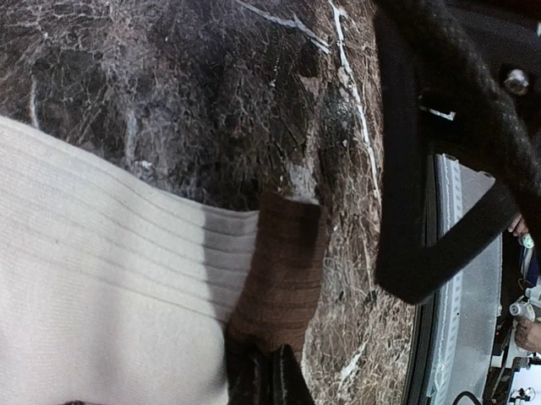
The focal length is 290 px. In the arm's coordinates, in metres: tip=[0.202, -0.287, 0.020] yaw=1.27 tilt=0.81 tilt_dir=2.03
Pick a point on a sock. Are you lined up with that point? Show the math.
Sock: at (275, 310)
Going straight down, the gripper lands at: (249, 347)
Gap right in the image ~ -0.001 m
Gap up in the image ~ 0.020 m
Image right, in the arm's axes = (cos(yaw), sin(yaw)) = (cos(1.27), sin(1.27)) = (0.296, 0.955)
Image up, in the arm's axes = (-sin(yaw), cos(yaw)) = (-0.955, 0.296)
Move = gap right * image right + gap up * image up = -0.001 * (0.296, 0.955) + 0.020 * (-0.955, 0.296) = (-0.019, 0.005) m
Target = tip + move = (0.202, -0.287) + (-0.019, 0.005) = (0.183, -0.282) m
Length of the move = sqrt((-0.019)**2 + 0.005**2) = 0.01965 m
Lined up (within 0.02 m)? 0.01965 < 0.02, so yes
